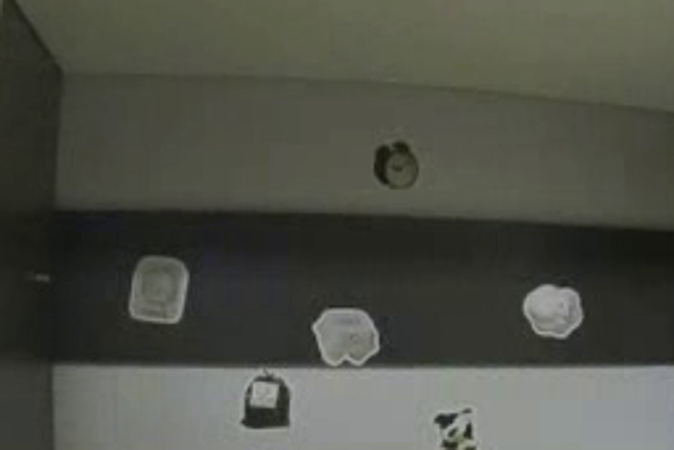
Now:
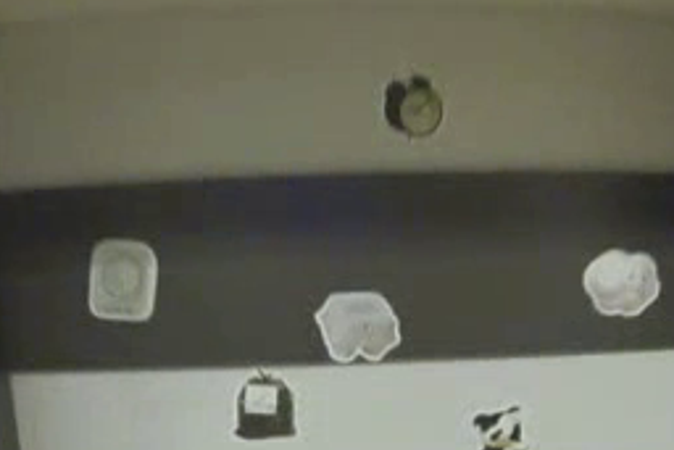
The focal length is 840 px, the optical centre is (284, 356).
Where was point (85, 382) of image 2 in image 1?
[118, 375]
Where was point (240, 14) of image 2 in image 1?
[267, 85]
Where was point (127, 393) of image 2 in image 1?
[153, 385]
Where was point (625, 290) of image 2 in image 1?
[556, 317]
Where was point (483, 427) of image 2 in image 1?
[442, 425]
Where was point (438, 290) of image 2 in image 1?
[409, 311]
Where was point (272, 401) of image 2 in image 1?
[273, 396]
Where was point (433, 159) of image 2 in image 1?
[409, 206]
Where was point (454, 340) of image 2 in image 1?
[420, 352]
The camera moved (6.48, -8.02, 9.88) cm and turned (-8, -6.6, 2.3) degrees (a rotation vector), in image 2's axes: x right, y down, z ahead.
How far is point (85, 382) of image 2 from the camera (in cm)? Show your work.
Match in image 1: (118, 375)
Lens distortion: small
Corrected for the turn = (118, 375) rotated by (8, 6.6, -2.3) degrees = (215, 262)
Shift in x = 215 - 85 = 130 px
Pixels from centre = 215 - 284 = -69 px
Depth = (focal length * move right - pixels from centre * move ahead) / shift = (840 * 6.48 - (-69) * 9.88) / 130 = (5443.2 - (-681.72)) / 130 = 6124.92 / 130 = 47.1 cm
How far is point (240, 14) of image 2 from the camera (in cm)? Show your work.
Match in image 1: (267, 85)
Lens distortion: too large to triangulate
Estimated depth ~ 43.1 cm
